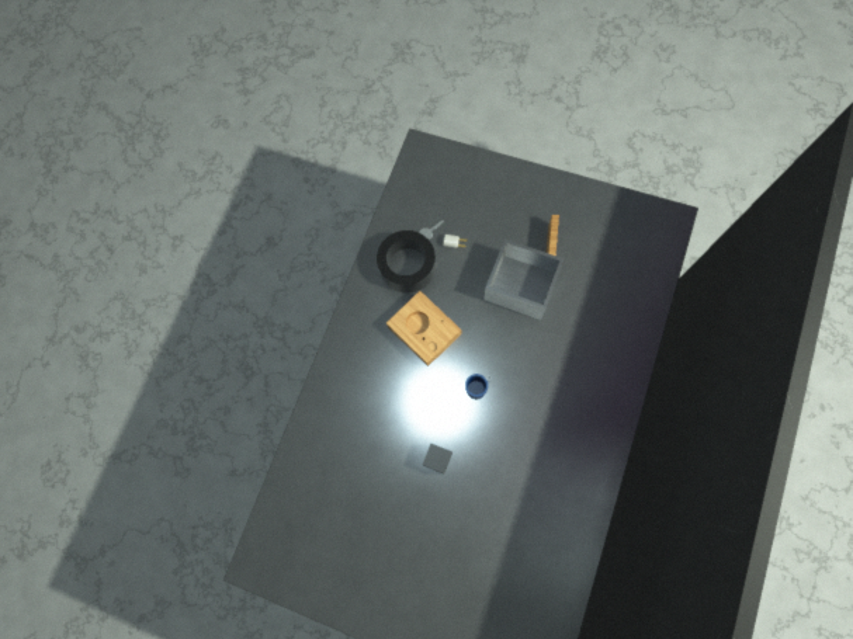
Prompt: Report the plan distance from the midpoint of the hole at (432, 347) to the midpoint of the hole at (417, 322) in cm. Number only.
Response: 5.6

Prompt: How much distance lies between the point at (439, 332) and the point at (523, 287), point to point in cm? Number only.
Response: 19.3

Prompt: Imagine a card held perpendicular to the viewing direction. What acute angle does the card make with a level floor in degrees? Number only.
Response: 17

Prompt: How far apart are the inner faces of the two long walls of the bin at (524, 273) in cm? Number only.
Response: 9.2

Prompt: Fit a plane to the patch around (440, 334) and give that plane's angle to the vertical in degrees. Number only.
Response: 89

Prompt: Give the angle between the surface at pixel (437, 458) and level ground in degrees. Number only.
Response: 0

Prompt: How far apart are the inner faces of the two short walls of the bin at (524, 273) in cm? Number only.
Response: 10.4

